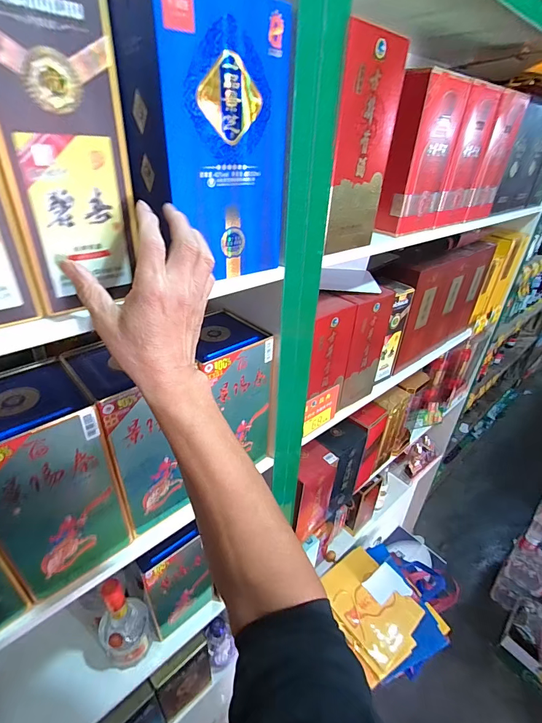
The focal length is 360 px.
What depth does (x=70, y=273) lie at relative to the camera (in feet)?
1.067

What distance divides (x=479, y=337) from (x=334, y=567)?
1013 millimetres

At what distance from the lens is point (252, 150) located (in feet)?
1.350

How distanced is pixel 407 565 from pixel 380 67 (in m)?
1.622

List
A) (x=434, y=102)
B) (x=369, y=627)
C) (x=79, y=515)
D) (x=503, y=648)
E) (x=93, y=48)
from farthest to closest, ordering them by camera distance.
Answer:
(x=503, y=648) → (x=369, y=627) → (x=434, y=102) → (x=79, y=515) → (x=93, y=48)

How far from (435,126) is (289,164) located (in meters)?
0.388

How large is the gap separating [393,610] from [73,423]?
1.297 m

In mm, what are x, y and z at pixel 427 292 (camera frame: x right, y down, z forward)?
(397, -176, 915)

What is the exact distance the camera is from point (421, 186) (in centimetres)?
68.6

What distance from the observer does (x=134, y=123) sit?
15.56 inches

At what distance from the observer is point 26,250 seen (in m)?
0.316

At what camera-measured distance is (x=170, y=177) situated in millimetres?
373

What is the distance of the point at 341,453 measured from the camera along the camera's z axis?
0.938 meters

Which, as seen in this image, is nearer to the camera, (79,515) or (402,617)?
(79,515)

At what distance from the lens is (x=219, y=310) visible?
26.23 inches

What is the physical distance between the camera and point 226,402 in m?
0.573

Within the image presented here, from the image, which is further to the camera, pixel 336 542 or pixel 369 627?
pixel 336 542

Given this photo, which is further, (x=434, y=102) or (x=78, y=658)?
(x=78, y=658)

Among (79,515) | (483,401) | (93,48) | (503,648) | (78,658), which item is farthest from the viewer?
(483,401)

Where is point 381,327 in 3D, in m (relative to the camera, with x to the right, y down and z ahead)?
(0.247, -0.076, 0.801)

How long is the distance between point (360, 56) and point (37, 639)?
45.02 inches

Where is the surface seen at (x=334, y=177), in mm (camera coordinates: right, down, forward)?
(91, -262, 514)

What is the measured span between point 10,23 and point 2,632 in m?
0.634
